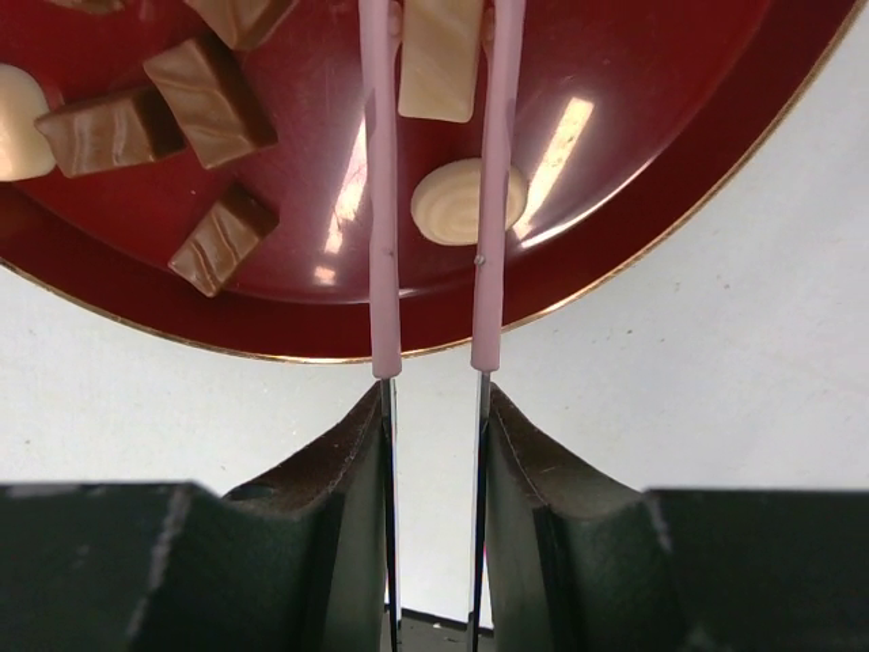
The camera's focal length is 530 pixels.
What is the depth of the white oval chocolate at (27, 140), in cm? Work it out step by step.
Physical size ~ 3.0 cm
Endpoints: (27, 74), (27, 177)
Size in pixels = 177 - 74 = 103 px
Depth = focal length * physical size / size in pixels = 530 * 3.0 / 103 = 15.4 cm
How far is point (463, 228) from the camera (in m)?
0.171
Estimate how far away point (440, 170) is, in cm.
17.1
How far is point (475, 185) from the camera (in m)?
0.165
